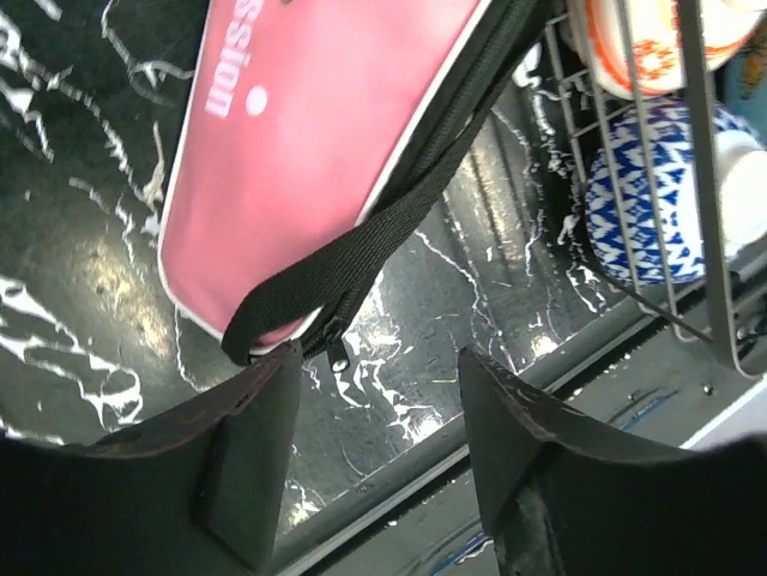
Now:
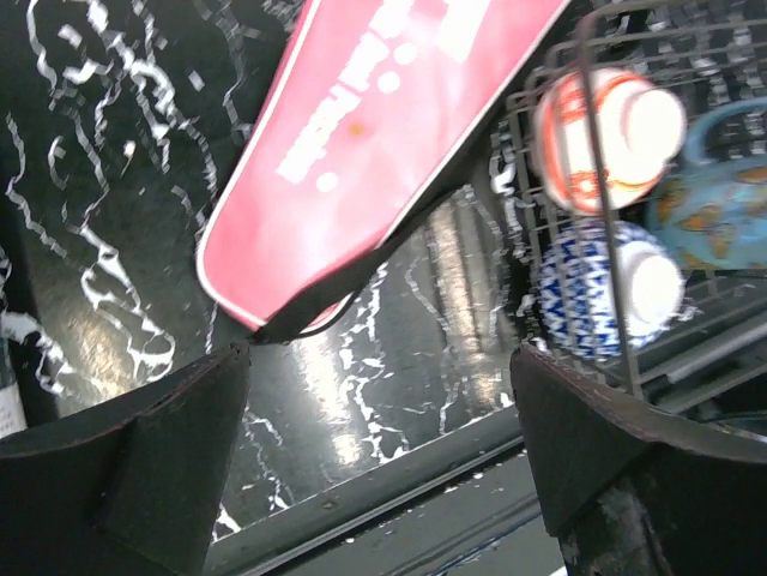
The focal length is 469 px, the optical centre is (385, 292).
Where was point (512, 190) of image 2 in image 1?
[540, 79]
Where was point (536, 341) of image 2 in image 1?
[583, 270]
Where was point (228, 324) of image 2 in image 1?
[198, 338]
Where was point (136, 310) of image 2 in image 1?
[75, 348]
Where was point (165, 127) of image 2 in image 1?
[28, 93]
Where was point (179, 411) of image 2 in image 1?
on the gripper
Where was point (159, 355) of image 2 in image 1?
[124, 393]
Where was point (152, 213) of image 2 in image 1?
[53, 221]
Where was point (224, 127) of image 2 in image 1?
[116, 73]
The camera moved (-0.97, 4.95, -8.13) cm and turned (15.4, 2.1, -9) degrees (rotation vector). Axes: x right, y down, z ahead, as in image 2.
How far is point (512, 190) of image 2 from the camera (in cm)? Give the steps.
Match in image 1: (540, 79)
Lens distortion: small
With the camera's turn undone = (540, 79) rotated by (-15.4, -2.1, 9) degrees = (530, 241)
Shift in y = 241 − 190 = 51 px
Pixels from centre = 241 − 292 = -51 px
Depth = (focal length × move down − pixels from centre × move ahead) ÷ shift = (469 × 4.95 − (-51) × (-8.13)) ÷ 51 = (2321.55 − 414.63) ÷ 51 = 1906.92 ÷ 51 = 37.4 cm
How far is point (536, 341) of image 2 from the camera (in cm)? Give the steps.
Match in image 1: (583, 270)
Lens distortion: small
With the camera's turn undone = (583, 270) rotated by (-15.4, -2.1, 9) degrees = (560, 428)
Shift in y = 428 − 341 = 87 px
Pixels from centre = 428 − 292 = 136 px
Depth = (focal length × move down − pixels from centre × move ahead) ÷ shift = (469 × 4.95 − 136 × (-8.13)) ÷ 87 = (2321.55 − (-1105.68)) ÷ 87 = 3427.23 ÷ 87 = 39.4 cm
